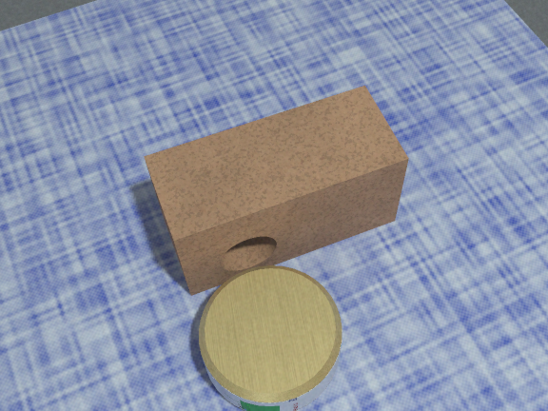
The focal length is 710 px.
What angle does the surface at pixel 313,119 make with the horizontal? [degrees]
0

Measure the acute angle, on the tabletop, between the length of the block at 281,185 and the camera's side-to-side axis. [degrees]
21

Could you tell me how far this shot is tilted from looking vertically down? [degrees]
31

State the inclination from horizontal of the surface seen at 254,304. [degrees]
0

